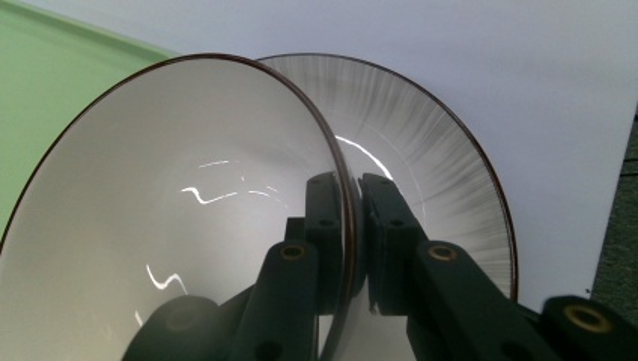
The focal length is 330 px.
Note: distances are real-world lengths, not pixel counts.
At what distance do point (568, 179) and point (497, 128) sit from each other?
0.131 ft

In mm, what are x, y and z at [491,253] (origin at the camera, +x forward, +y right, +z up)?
(122, 65, -27)

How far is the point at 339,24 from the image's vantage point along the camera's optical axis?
0.214 meters

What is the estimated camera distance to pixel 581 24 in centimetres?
18.0

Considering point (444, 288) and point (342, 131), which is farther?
point (342, 131)

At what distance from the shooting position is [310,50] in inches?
8.28

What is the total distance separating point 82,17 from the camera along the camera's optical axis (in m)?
0.268

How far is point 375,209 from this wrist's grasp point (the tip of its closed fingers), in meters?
0.029

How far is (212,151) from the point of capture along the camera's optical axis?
0.483 feet

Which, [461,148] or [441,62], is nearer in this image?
[461,148]

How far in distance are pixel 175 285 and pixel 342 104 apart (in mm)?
123

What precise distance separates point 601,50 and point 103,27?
33.7 centimetres

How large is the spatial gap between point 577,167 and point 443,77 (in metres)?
0.080

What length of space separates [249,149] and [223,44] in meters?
0.125

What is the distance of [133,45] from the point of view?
22.5 centimetres

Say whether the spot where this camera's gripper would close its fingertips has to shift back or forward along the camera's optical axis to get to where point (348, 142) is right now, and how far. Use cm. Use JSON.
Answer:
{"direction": "forward", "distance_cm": 5.7}

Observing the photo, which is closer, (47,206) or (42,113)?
(47,206)

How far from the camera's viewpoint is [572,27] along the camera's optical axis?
180 millimetres

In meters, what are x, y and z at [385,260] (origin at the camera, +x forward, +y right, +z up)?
(0.076, 0.016, -0.019)

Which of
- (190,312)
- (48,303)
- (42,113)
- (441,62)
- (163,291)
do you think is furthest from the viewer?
(42,113)

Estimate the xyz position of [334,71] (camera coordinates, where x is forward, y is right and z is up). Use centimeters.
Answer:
(16.2, 0.9, 5.5)

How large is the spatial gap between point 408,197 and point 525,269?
0.060 meters

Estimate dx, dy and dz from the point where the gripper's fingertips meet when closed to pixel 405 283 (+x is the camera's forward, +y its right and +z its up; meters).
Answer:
(-0.036, 0.011, -0.016)

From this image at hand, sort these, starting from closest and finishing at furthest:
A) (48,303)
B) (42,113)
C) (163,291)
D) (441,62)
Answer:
(48,303), (163,291), (441,62), (42,113)

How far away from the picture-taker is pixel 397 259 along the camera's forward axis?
7.6 centimetres

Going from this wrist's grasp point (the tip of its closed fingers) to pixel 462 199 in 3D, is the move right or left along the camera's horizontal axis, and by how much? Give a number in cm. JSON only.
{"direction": "right", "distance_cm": 5.1}

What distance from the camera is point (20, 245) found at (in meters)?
0.139
